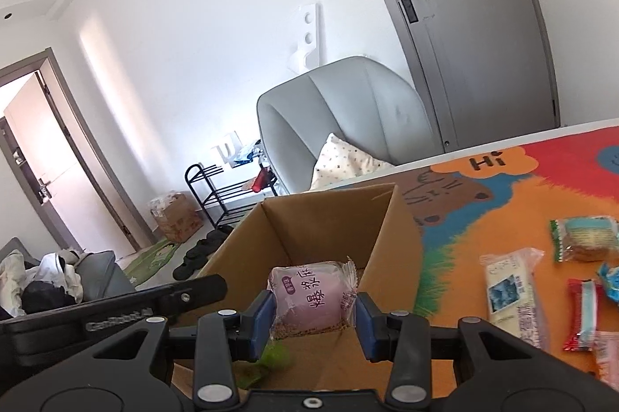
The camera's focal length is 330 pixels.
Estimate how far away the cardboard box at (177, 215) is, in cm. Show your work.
True span: about 32.3 cm
Edges: (168, 202), (191, 236)
Span in the image = sqrt((191 - 168)^2 + (236 - 202)^2) = 41 px
Distance = focal length * true span / span in the image = 330 * 32.3 / 41 = 260.0 cm
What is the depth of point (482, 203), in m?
0.368
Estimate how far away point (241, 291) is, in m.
0.315
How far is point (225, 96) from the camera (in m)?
2.013
